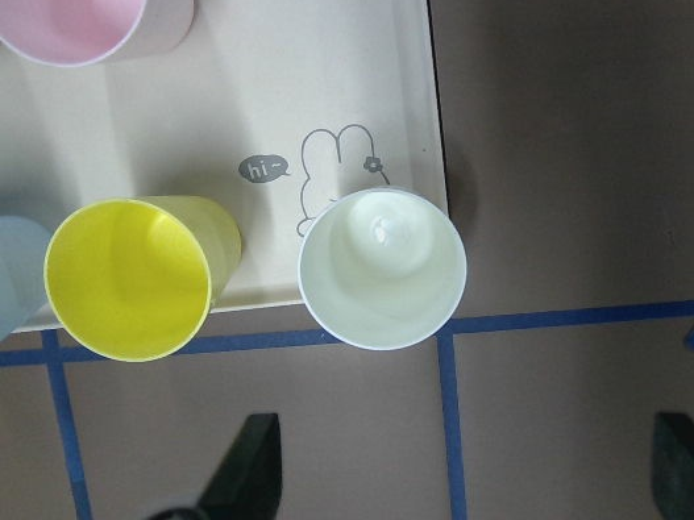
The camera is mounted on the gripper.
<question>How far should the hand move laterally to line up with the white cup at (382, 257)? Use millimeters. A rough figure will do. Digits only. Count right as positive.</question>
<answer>-39</answer>
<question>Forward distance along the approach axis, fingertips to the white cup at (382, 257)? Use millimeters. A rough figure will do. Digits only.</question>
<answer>203</answer>
